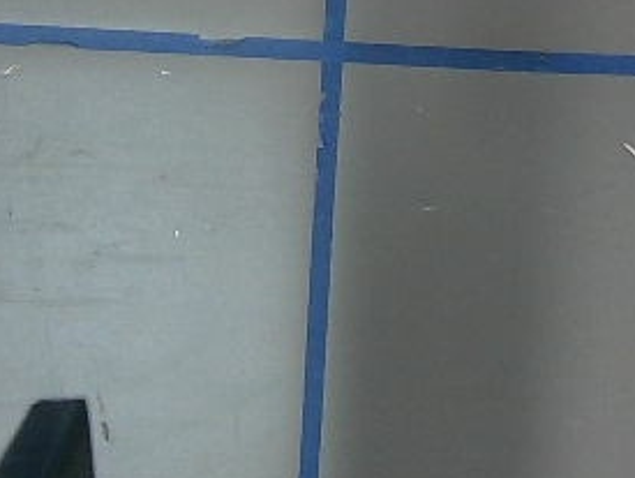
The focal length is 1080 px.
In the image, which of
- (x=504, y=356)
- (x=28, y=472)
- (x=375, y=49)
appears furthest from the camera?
(x=504, y=356)

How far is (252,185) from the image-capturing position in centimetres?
52.4

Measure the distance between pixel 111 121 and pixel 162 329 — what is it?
10.5 cm

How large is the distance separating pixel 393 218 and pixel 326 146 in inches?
1.90

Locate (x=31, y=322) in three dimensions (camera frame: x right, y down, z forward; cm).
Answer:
(-14.1, 4.0, 53.8)

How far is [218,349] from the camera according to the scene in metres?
0.542

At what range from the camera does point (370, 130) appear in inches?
20.43

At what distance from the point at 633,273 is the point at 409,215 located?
0.379 feet

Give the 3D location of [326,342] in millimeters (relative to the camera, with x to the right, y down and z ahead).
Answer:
(5, 51, 542)

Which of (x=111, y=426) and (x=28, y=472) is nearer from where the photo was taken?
(x=28, y=472)

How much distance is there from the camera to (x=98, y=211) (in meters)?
0.527

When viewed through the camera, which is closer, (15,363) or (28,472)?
(28,472)

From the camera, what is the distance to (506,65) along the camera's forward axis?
513 mm

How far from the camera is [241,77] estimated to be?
513 millimetres

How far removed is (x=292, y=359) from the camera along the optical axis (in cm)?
54.3

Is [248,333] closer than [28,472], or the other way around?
[28,472]

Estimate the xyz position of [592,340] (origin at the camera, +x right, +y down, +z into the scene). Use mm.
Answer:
(137, 50, 543)

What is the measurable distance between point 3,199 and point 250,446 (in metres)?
0.173

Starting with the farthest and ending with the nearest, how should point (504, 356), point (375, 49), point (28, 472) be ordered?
point (504, 356), point (375, 49), point (28, 472)

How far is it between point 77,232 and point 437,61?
19.3 cm

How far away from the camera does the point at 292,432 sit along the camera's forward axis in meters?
0.552

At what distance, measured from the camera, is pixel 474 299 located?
538 millimetres

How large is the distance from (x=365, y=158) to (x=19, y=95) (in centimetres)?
16.8
